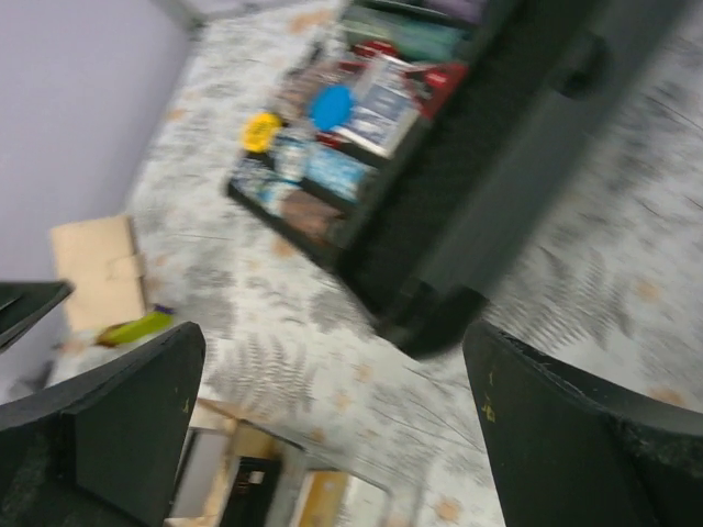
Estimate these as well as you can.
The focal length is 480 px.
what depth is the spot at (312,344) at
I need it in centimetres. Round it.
49
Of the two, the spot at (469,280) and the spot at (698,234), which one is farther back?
spot at (698,234)
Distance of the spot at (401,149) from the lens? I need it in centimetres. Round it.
44
